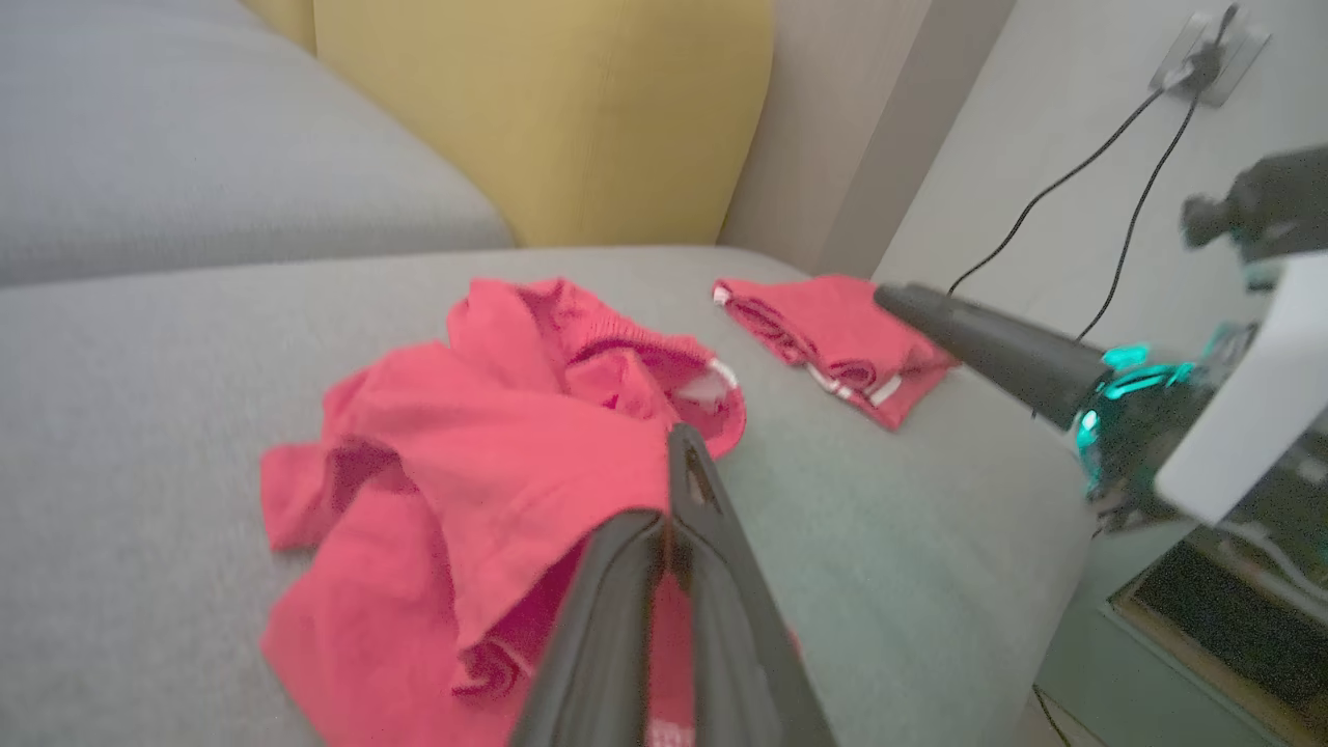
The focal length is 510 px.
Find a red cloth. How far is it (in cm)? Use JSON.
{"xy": [491, 444], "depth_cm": 13.6}
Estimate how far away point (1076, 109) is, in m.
0.65
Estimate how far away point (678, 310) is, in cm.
42.8
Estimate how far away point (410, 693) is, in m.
0.14
